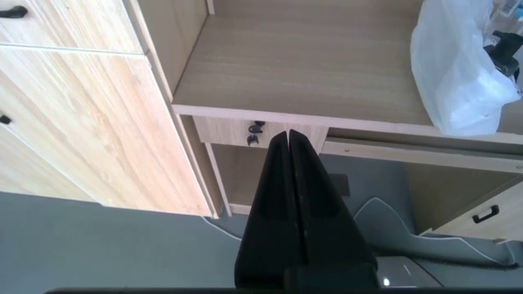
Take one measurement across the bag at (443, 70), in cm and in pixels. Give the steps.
Physical size ≈ 12.9 cm
Edges: (415, 79), (489, 57)
Apparent size = sqrt((489 - 415)^2 + (79 - 57)^2) = 77 px
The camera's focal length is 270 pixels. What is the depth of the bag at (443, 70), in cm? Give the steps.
Distance = focal length * physical size / apparent size = 270 * 12.9 / 77 = 45.2 cm
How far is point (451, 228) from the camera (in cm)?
93.9
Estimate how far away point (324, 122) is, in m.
0.511
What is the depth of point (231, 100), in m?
0.522
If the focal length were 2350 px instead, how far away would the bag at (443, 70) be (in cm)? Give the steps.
Distance = focal length * physical size / apparent size = 2350 * 12.9 / 77 = 393.7 cm
